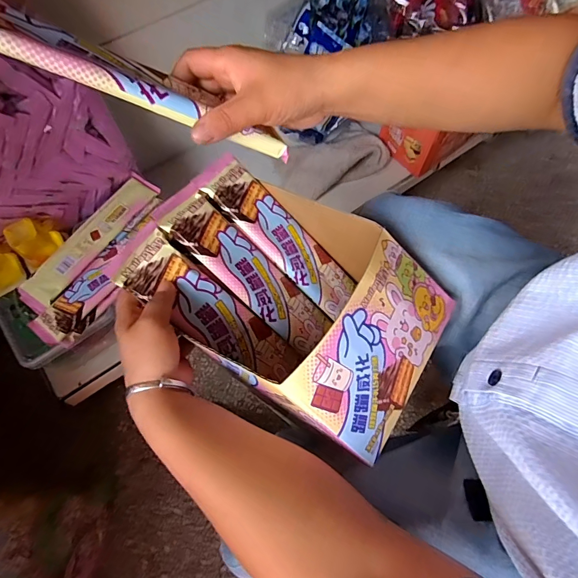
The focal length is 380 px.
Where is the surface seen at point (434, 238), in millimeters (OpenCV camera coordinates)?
(150, -52, 395)

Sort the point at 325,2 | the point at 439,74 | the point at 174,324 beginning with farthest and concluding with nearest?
the point at 325,2
the point at 174,324
the point at 439,74

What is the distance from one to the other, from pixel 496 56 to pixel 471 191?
31.13 inches

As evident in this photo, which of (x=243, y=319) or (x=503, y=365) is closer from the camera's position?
(x=503, y=365)

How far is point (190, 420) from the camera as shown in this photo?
0.950 feet

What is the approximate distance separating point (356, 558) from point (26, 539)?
1.553ft

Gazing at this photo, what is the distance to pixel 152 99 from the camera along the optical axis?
0.264 metres

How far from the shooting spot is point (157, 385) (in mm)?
297

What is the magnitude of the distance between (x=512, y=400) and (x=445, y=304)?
0.503 ft

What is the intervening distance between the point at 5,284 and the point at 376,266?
24.04 inches

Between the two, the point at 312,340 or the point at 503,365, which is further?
the point at 312,340

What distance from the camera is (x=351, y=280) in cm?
45.4

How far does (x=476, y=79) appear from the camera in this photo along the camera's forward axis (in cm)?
28.9

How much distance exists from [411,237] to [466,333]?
0.402ft

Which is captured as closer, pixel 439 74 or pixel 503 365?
pixel 503 365

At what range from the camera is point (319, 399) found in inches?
11.51

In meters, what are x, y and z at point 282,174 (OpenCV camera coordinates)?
(-0.014, -0.243, 0.809)

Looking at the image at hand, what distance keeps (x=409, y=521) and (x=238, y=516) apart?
145 millimetres

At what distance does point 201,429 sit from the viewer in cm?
28.7

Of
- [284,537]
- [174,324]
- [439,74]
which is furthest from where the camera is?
[174,324]

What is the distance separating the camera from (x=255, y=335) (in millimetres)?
387

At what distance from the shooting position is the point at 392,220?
0.407 meters

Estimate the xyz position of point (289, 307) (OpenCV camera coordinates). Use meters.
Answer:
(0.001, 0.020, 0.407)
